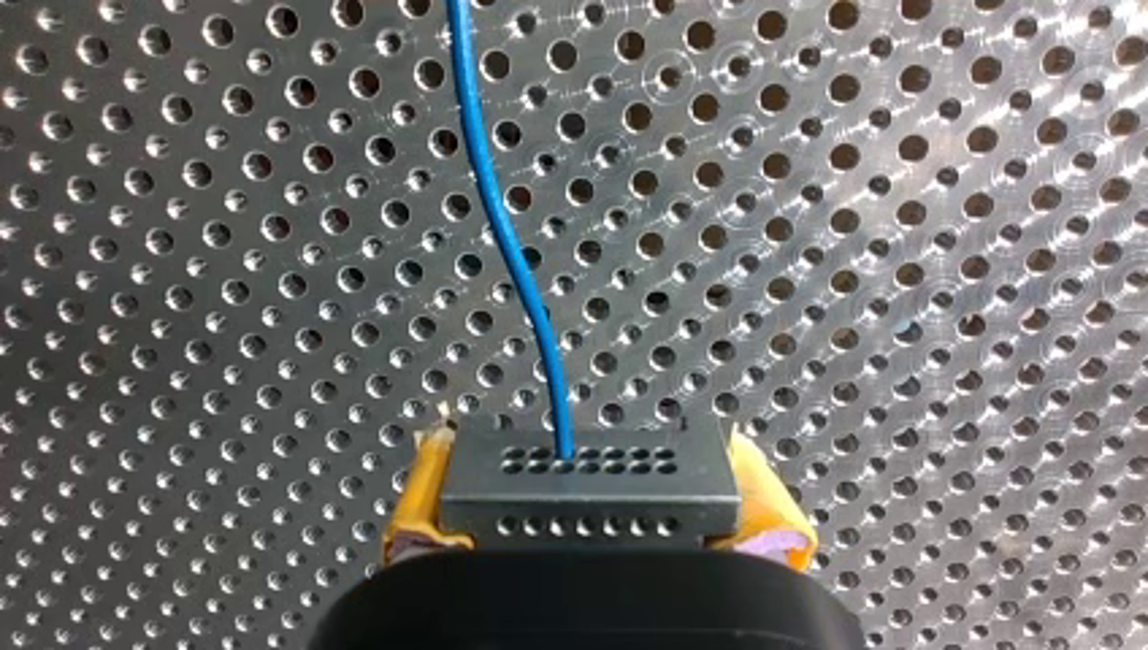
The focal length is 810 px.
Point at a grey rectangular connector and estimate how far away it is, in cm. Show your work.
Position in the image: (643, 494)
Edges: (445, 483), (735, 483)
Size in pixels = 735 - 445 = 290 px
Real size ≈ 3.9 cm
Distance = focal length × real size / size in pixels = 810 × 3.9 / 290 = 10.9 cm
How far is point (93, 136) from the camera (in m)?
0.26
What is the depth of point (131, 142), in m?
0.26
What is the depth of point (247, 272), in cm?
27.2
